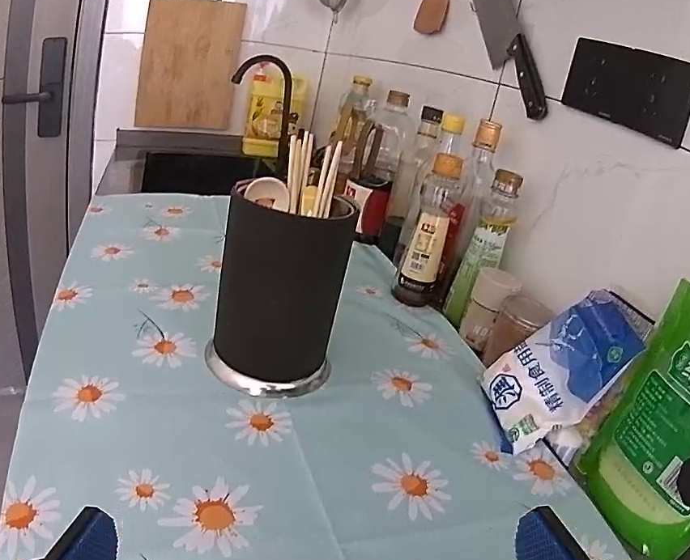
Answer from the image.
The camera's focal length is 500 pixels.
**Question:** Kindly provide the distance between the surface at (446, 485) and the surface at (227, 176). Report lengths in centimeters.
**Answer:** Estimated: 109.8 centimeters.

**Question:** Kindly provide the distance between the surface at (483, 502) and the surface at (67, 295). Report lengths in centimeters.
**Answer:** Estimated: 47.8 centimeters.

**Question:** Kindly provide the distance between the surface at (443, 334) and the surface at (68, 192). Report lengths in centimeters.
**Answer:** Estimated: 115.4 centimeters.

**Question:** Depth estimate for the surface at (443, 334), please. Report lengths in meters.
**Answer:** 0.601 meters from the camera.

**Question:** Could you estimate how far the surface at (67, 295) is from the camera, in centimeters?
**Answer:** Maybe 50.5 centimeters.

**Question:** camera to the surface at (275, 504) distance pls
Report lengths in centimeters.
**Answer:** 31.7 centimeters from the camera.

